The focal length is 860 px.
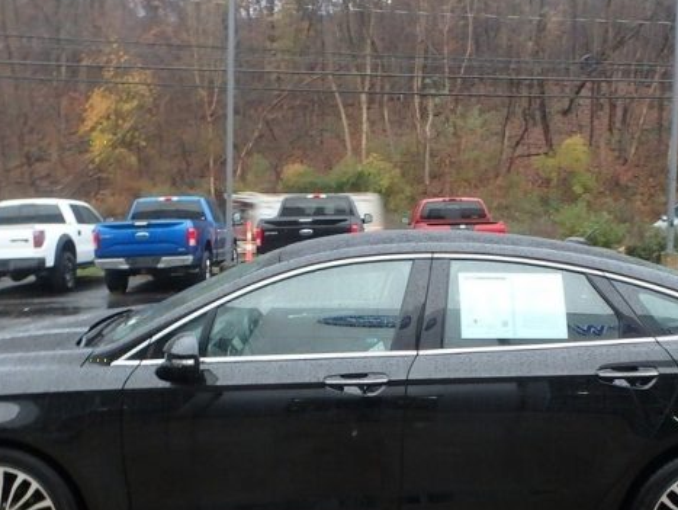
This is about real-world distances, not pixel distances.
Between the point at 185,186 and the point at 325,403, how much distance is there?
3811cm

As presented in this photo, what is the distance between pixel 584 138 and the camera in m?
40.1

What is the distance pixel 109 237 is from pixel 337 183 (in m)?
21.7

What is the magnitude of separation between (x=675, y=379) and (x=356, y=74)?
33.8 meters

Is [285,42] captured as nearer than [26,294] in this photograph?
No

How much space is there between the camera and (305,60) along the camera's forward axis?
41647 mm

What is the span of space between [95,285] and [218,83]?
2501cm

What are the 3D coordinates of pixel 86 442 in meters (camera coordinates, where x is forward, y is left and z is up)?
(3.74, 1.09, -0.81)

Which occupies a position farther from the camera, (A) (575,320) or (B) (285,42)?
(B) (285,42)

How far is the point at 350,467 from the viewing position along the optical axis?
3705 mm

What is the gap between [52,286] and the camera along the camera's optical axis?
673 inches

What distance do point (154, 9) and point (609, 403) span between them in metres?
41.9

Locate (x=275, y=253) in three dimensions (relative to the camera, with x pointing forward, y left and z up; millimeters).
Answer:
(4517, 332, 6)

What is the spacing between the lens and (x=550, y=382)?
371cm

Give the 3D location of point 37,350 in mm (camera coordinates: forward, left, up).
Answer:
(4142, 1431, -457)

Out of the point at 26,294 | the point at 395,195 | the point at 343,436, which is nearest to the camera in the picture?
the point at 343,436

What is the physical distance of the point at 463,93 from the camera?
39.4 meters

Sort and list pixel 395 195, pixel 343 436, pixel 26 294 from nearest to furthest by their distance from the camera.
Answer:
pixel 343 436
pixel 26 294
pixel 395 195

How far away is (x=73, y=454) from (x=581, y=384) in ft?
7.31

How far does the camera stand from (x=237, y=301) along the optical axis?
13.0 feet

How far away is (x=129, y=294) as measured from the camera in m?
16.2

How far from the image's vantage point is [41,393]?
3.79 m
